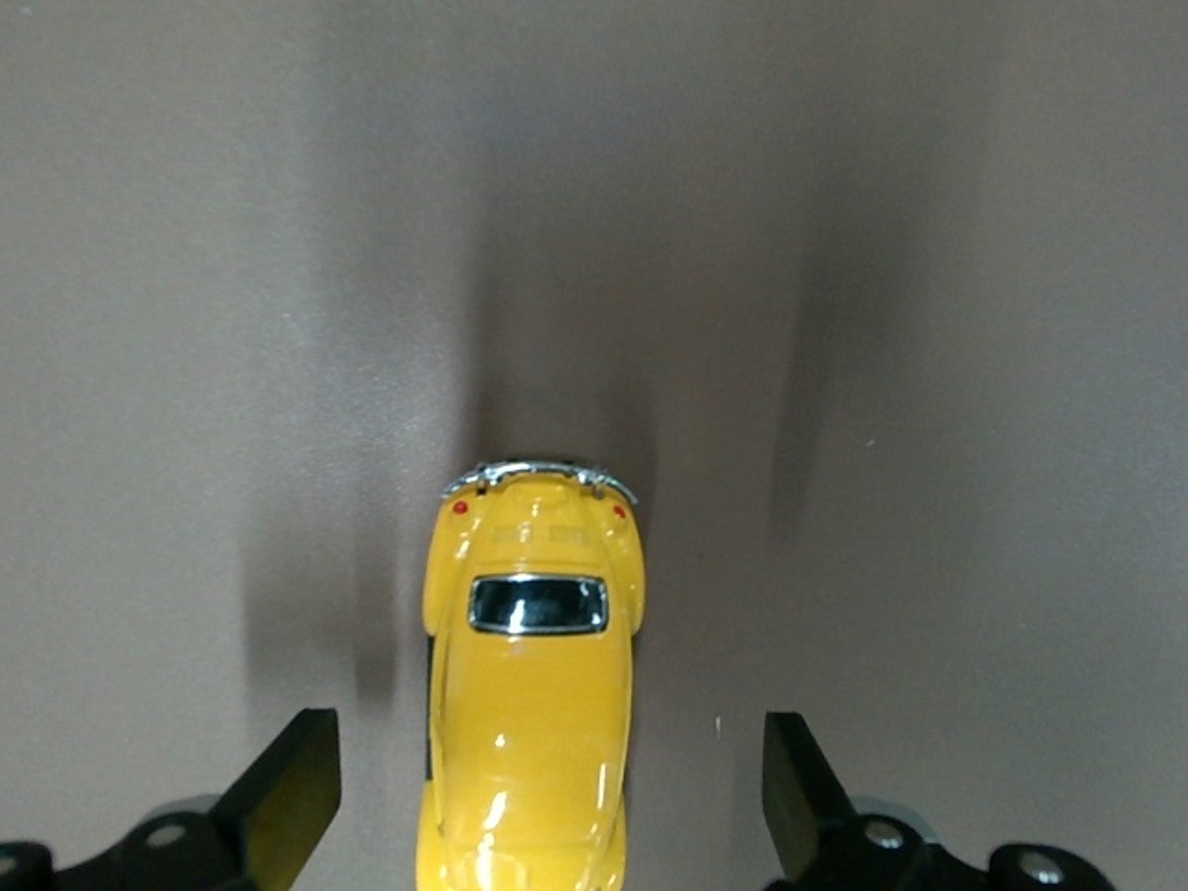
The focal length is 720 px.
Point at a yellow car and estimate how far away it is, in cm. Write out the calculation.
Position in the image: (533, 576)
Endpoints: (431, 674), (631, 679)
Apparent size = sqrt((631 - 431)^2 + (679 - 674)^2) = 200 px
True size: about 3.9 cm
Depth = focal length * true size / apparent size = 720 * 3.9 / 200 = 14.0 cm
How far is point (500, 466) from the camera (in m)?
0.155
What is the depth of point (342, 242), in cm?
14.8
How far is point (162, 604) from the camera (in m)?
0.157
